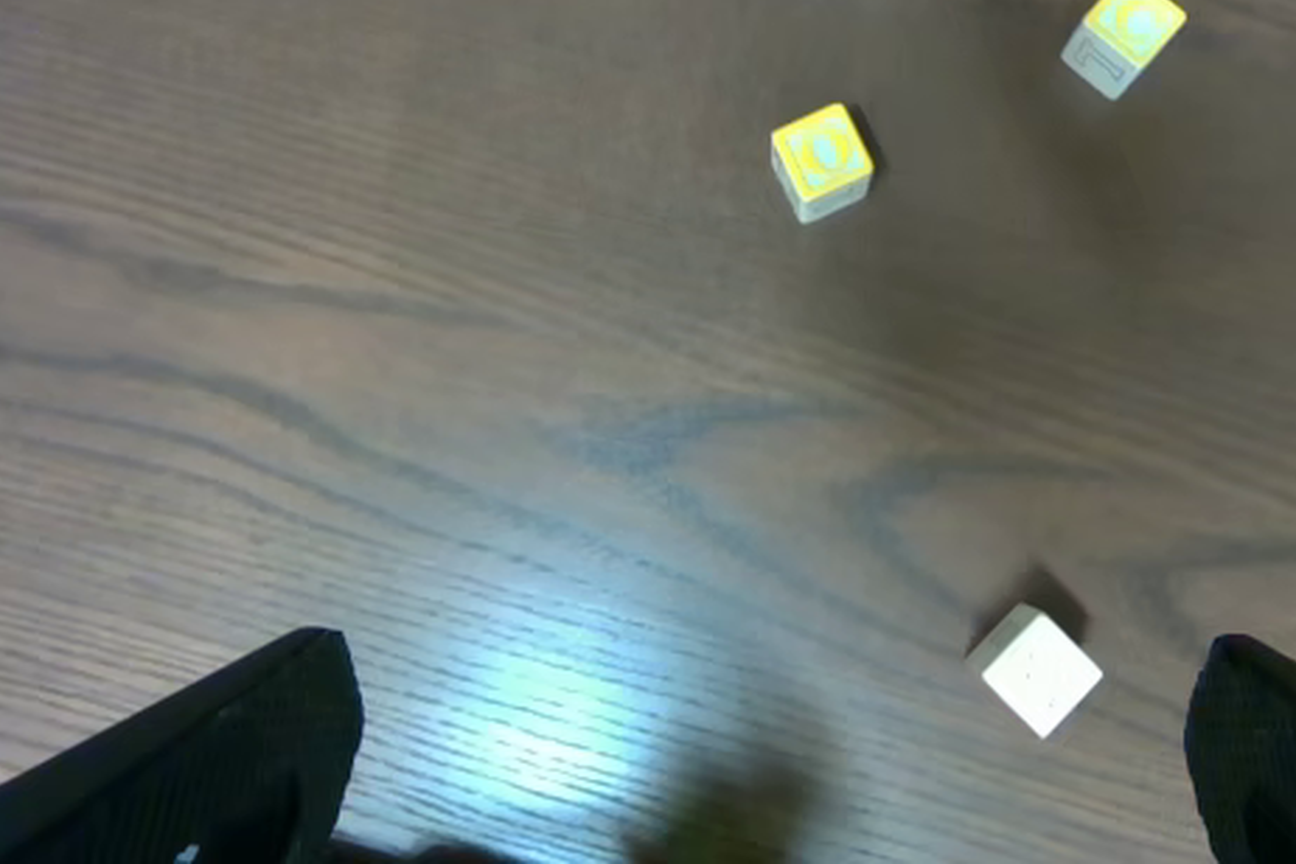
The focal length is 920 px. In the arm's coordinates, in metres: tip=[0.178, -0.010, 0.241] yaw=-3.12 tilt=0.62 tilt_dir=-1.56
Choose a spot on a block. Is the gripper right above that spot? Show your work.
Block: at (1028, 657)
Going straight down, the gripper lands at: (758, 560)
Gap right in the image ~ 0.092 m
Gap up in the image ~ -0.030 m
Image right, in the arm's axes = (cos(yaw), sin(yaw)) = (cos(-3.12), sin(-3.12)) = (-1.000, -0.022)
Image up, in the arm's axes = (-sin(yaw), cos(yaw)) = (0.022, -1.000)
Move = gap right * image right + gap up * image up = 0.092 * (-1.000, -0.022) + (-0.030) * (0.022, -1.000) = (-0.093, 0.028) m
Target = tip + move = (0.178, -0.010) + (-0.093, 0.028) = (0.085, 0.018) m
Distance to move = sqrt((-0.093)**2 + 0.028**2) = 0.097 m
Lined up (within 0.02 m)? 0.097 >= 0.02, so no
